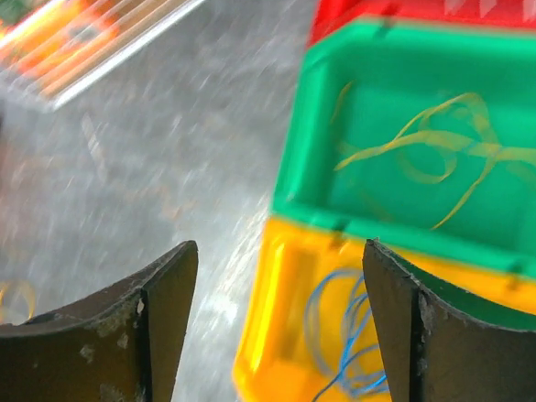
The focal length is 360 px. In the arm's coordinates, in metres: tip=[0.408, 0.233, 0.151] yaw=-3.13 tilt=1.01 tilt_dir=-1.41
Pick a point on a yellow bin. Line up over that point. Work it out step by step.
Yellow bin: at (277, 377)
Going straight down, the gripper lands at: (302, 249)
Offset right in the picture ~ -0.029 m
Offset up in the picture ~ -0.090 m
Picture right, in the arm's axes = (cos(yaw), sin(yaw)) = (cos(-3.13), sin(-3.13)) = (-1.000, -0.012)
Picture up, in the arm's axes = (-sin(yaw), cos(yaw)) = (0.012, -1.000)
Move = offset right * picture right + offset up * picture up = -0.029 * (-1.000, -0.012) + (-0.090) * (0.012, -1.000) = (0.028, 0.090) m
Target = tip + move = (0.408, 0.233) + (0.028, 0.090) = (0.436, 0.323) m
Distance to move = sqrt(0.028**2 + 0.090**2) = 0.094 m
Already lined up (within 0.02 m)? 0.094 >= 0.02, so no
